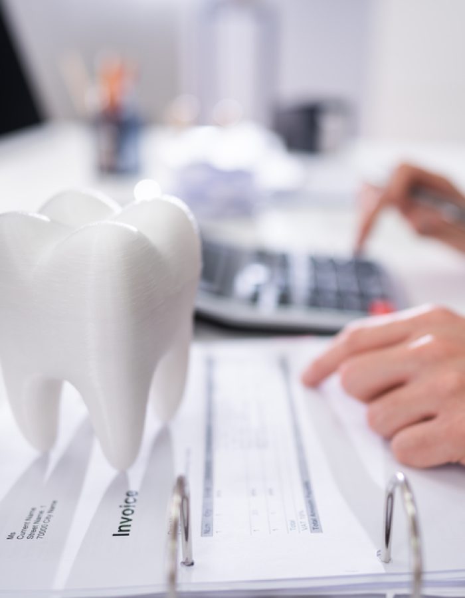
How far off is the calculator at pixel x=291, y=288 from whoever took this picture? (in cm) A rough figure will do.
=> About 68cm.
